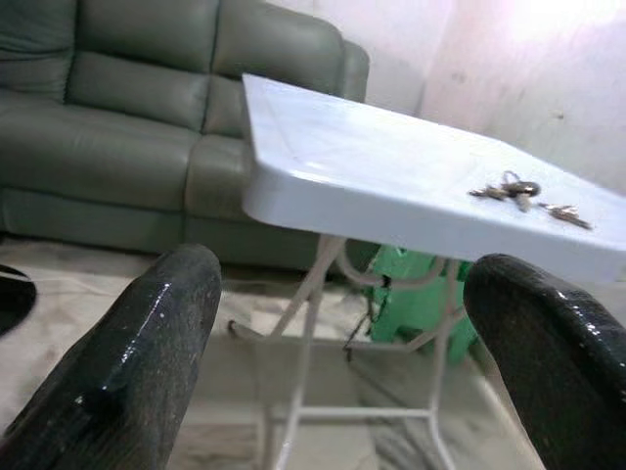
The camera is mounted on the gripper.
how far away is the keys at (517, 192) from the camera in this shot Approximately 446 mm
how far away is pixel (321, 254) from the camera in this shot Approximately 752 mm
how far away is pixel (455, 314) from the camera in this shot Approximately 897 mm
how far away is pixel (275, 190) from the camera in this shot Approximately 302 mm
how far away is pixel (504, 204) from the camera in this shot Approximately 408 mm
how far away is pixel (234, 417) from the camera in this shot Approximately 936 mm
